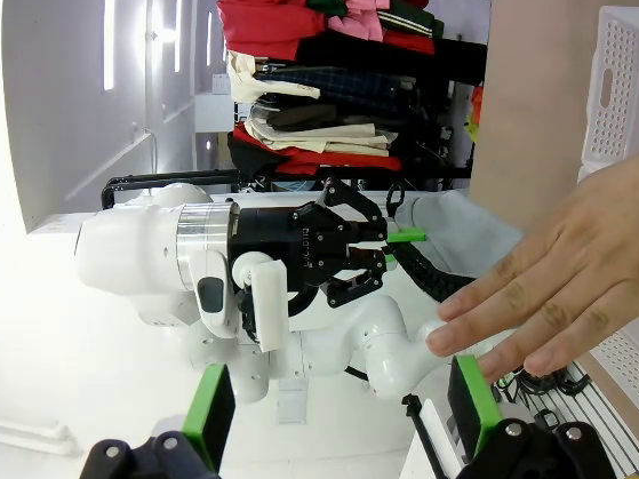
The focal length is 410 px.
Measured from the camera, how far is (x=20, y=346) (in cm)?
201.2

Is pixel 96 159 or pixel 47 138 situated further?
pixel 96 159

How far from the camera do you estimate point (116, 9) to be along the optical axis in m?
2.687

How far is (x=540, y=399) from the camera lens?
2.655ft

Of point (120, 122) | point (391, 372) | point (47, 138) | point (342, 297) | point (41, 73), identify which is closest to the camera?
point (342, 297)

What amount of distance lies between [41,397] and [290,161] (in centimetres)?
224.4

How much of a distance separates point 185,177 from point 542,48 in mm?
1837

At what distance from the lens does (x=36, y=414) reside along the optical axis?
2.276m

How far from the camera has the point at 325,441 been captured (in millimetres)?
2626

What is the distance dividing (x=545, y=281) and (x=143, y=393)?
248.7cm

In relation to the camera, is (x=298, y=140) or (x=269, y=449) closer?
(x=298, y=140)

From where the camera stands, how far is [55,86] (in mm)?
1950

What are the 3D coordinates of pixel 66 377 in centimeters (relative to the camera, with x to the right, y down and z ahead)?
(-156.5, 83.6, 213.0)

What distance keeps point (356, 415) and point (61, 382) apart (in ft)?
6.284

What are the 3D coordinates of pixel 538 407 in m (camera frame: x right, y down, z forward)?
(0.504, 0.387, 0.810)

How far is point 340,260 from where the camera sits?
382mm

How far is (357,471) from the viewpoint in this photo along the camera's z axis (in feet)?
8.697

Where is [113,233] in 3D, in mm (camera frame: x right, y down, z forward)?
(-196, -6, 364)

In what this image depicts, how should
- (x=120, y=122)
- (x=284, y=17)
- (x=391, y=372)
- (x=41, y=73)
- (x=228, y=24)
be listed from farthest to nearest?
(x=120, y=122)
(x=41, y=73)
(x=228, y=24)
(x=284, y=17)
(x=391, y=372)

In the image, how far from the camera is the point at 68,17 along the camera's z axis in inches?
76.03

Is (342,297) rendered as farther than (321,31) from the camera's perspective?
No

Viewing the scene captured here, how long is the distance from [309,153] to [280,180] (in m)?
0.221

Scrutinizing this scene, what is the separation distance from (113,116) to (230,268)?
322.8cm
